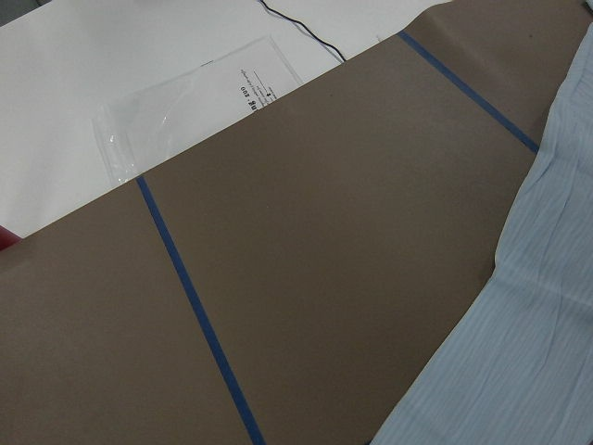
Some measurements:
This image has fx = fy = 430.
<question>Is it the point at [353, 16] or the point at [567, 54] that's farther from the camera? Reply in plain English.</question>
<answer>From the camera's viewpoint, the farther of the point at [353, 16] and the point at [567, 54] is the point at [353, 16].</answer>
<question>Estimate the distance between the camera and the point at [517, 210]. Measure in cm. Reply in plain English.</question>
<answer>In this image, the depth of the point at [517, 210] is roughly 44.3 cm.</answer>
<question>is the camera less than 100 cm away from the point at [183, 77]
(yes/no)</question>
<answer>yes</answer>
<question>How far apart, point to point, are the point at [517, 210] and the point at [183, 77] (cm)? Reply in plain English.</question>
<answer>Between the point at [517, 210] and the point at [183, 77], the distance is 59.3 cm.</answer>
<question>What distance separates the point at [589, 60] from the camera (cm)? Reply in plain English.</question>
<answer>The scene depth at the point at [589, 60] is 51.8 cm.</answer>
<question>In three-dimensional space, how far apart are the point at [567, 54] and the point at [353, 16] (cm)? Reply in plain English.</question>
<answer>Measured in 3D, the distance from the point at [567, 54] to the point at [353, 16] is 37.8 cm.</answer>
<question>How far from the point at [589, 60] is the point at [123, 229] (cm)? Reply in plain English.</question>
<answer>The point at [589, 60] lies at a distance from the point at [123, 229] of about 59.6 cm.</answer>
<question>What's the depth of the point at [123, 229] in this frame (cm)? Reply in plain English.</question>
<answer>The point at [123, 229] lies at roughly 51.2 cm from the camera.</answer>
